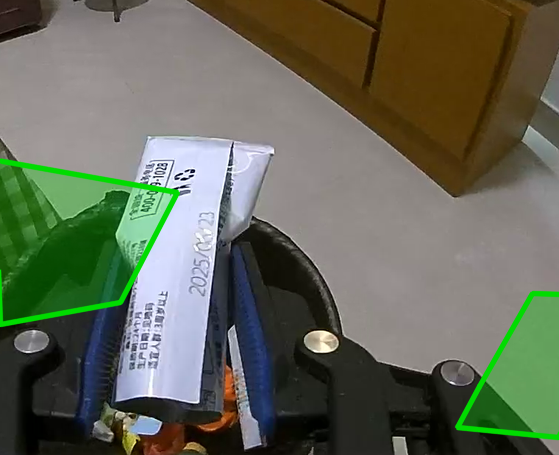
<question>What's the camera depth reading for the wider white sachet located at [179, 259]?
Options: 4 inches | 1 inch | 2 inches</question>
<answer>4 inches</answer>
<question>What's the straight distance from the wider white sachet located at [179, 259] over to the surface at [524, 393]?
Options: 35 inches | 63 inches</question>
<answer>35 inches</answer>
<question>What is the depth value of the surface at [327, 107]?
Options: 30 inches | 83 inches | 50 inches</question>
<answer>50 inches</answer>
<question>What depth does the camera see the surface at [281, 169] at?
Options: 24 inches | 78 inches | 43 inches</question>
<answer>43 inches</answer>
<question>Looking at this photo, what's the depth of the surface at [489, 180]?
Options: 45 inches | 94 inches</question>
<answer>45 inches</answer>
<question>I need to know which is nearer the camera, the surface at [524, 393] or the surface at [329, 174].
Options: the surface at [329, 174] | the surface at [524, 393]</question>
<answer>the surface at [524, 393]</answer>
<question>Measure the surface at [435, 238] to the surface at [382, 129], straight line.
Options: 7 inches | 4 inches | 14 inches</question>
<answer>14 inches</answer>
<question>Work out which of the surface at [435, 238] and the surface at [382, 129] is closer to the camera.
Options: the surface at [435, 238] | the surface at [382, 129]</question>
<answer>the surface at [435, 238]</answer>
